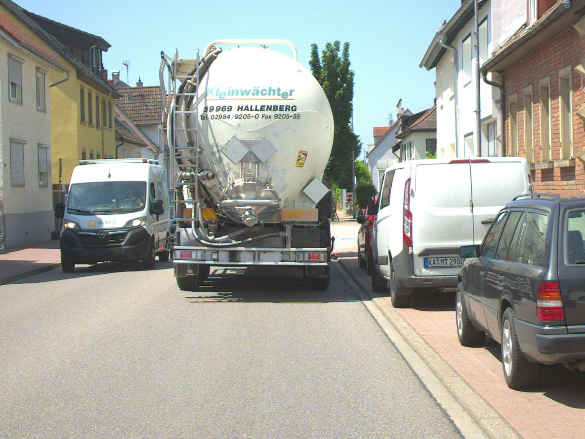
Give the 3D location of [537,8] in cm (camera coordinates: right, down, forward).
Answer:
(605, -518, 3114)

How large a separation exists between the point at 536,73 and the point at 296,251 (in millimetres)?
11758

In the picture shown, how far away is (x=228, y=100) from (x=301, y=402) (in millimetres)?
9109

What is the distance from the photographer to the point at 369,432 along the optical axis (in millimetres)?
8218

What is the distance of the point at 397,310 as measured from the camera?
16.8 m

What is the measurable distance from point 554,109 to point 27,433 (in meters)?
19.3

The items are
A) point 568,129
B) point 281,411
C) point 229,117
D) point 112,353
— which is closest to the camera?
point 281,411

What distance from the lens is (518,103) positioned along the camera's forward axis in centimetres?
3048

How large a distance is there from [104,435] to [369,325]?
24.4 feet

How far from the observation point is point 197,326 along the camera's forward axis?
49.0ft

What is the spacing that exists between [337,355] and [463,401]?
2878mm

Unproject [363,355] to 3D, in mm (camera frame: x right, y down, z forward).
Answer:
(688, 1321, 12305)

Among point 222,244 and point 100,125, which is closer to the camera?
point 222,244

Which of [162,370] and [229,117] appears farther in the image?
[229,117]

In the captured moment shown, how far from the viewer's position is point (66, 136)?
5381 cm

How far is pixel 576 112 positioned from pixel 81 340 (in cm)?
1296

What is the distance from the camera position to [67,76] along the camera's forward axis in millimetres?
53764

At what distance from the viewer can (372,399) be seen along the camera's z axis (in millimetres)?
9562

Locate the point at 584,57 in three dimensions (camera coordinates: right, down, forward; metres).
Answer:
(5.23, -2.89, 22.62)

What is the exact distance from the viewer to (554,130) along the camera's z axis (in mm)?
25707

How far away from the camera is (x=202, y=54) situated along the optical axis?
18236 mm

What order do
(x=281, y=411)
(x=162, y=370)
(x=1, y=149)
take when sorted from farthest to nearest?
1. (x=1, y=149)
2. (x=162, y=370)
3. (x=281, y=411)

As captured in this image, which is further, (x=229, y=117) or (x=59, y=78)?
(x=59, y=78)
